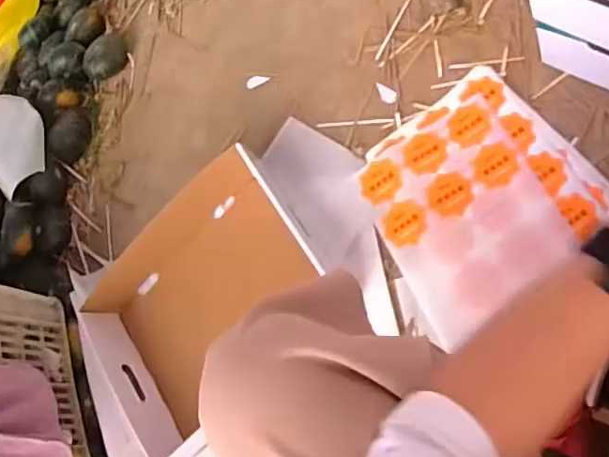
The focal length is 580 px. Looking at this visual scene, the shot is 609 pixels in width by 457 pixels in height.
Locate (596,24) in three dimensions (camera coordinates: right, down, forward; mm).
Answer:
(303, -233, 546)

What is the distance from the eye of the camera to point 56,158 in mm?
1083

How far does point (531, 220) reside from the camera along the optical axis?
2.106 feet

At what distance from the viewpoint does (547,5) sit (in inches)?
22.77

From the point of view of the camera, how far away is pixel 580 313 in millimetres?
286

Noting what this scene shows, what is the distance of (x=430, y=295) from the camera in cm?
69.0

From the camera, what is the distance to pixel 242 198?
893mm

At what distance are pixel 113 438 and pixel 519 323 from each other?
0.703 m

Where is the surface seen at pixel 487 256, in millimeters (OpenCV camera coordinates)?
(217, 33, 659)

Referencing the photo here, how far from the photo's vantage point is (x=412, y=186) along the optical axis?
72.1cm

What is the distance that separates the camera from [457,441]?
10.27 inches

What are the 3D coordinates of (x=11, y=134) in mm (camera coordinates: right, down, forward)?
(-622, -187, 1061)

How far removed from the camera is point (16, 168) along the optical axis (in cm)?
97.0

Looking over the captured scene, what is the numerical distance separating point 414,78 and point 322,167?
17.7 centimetres
